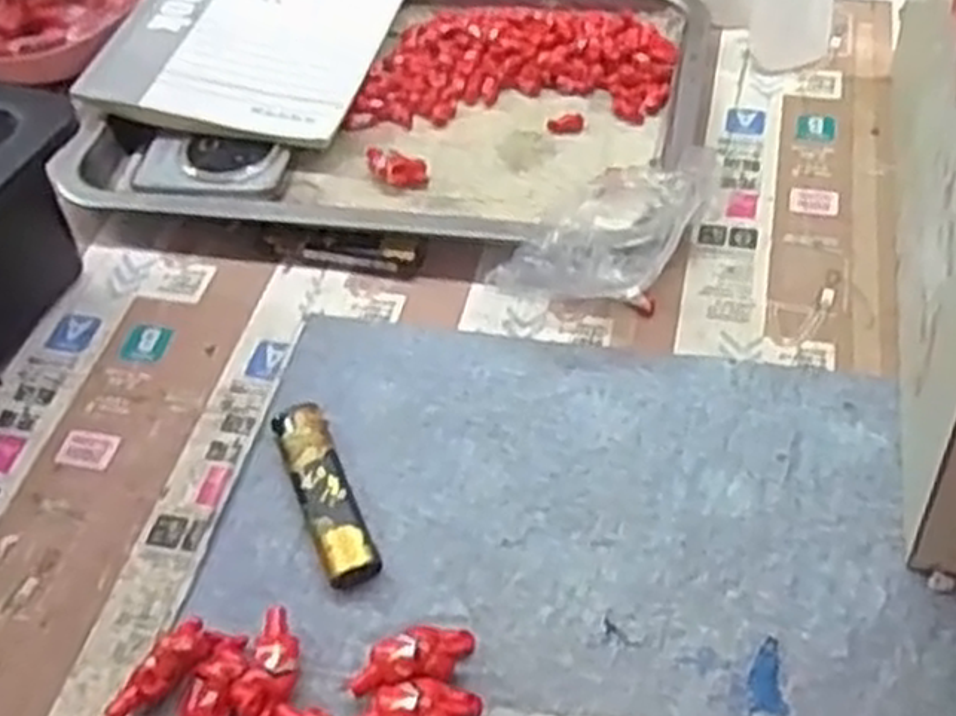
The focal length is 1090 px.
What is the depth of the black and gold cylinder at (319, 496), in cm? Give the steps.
Opposite edges: (290, 407), (360, 584)
Actual span ≈ 7.4 cm
Span in pixels = √((360 − 290)² + (584 − 407)²) = 190 px
Depth = focal length × actual span / span in pixels = 1090 × 7.4 / 190 = 42.5 cm
